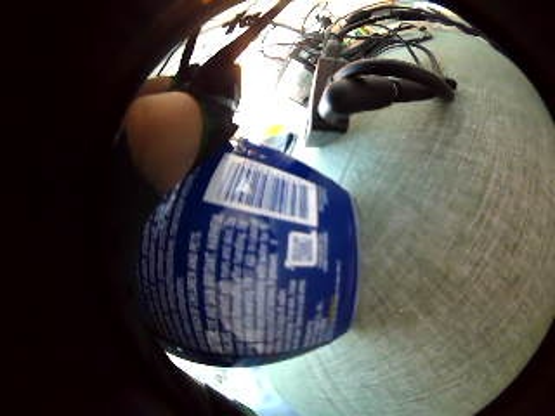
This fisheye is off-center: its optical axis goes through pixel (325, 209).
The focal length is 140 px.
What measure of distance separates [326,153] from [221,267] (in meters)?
0.12

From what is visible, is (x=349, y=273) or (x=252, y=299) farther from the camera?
(x=349, y=273)

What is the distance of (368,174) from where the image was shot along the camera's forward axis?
0.08 meters

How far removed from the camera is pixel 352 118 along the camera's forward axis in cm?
10.2

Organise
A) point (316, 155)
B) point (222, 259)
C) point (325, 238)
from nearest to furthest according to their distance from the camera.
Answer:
point (222, 259) → point (325, 238) → point (316, 155)

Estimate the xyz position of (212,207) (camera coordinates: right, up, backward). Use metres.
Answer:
(-0.038, 0.001, -0.039)

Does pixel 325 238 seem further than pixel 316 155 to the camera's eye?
No

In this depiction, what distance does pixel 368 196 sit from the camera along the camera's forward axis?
0.251 feet

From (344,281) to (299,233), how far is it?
0.03 metres

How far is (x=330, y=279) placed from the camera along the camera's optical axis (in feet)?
0.19

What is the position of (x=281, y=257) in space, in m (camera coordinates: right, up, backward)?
(-0.016, -0.017, -0.048)

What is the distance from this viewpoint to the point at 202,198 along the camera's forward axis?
0.120ft

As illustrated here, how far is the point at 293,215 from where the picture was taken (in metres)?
0.06

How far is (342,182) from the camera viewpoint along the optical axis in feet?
0.32

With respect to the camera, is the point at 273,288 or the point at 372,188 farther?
the point at 372,188

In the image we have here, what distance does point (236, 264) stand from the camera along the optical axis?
38mm

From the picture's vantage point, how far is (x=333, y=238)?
0.216 ft

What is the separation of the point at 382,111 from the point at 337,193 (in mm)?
65

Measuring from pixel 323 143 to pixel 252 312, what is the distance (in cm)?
14.0

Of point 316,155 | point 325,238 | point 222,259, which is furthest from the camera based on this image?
point 316,155

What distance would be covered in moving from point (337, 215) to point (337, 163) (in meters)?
0.05

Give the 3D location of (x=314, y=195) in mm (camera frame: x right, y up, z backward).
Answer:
(-5, 7, -67)
